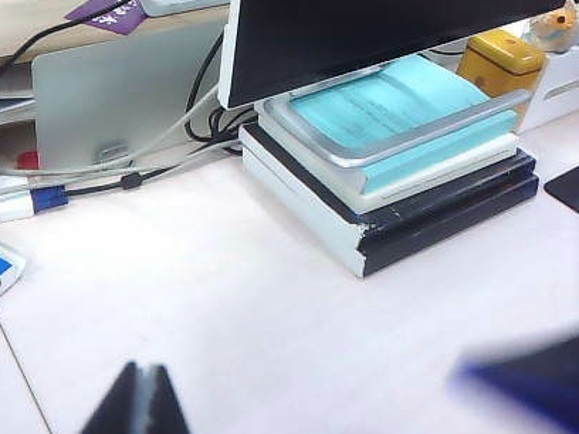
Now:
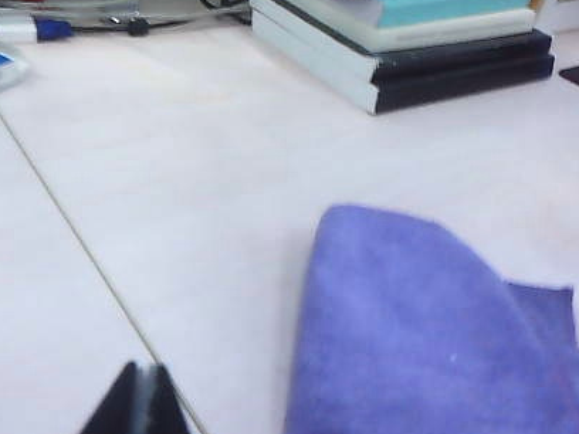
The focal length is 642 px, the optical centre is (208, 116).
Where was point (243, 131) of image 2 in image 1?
[236, 320]
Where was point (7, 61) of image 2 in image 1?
[7, 266]
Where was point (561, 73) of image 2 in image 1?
[545, 186]
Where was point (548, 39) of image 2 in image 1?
[532, 160]
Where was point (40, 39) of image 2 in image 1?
[37, 212]
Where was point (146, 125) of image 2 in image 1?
[143, 326]
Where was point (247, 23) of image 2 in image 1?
[237, 154]
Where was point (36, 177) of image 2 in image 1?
[41, 421]
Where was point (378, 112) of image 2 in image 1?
[366, 276]
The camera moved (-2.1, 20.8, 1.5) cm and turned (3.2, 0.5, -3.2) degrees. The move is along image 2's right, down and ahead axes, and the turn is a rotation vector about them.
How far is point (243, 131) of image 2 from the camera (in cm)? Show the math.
In image 1: (236, 320)
Lens distortion: small
Without the rotation = (236, 320) rotated by (-3.2, -0.5, 3.2) degrees = (218, 361)
Parallax in y = 361 − 131 = 230 px
Pixels from centre = 361 − 116 = 245 px
Depth = (focal length × move down − pixels from centre × move ahead) / parallax = (642 × 20.8 − 245 × 1.5) / 230 = (13353.6 − 367.5) / 230 = 12986.1 / 230 = 56.5 cm
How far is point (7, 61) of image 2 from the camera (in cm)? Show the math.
In image 1: (7, 266)
Lens distortion: small
Without the rotation = (7, 266) rotated by (-3.2, -0.5, 3.2) degrees = (-11, 293)
Parallax in y = 293 − 61 = 232 px
Pixels from centre = 293 − 116 = 177 px
Depth = (focal length × move down − pixels from centre × move ahead) / parallax = (642 × 20.8 − 177 × 1.5) / 232 = (13353.6 − 265.5) / 232 = 13088.1 / 232 = 56.4 cm
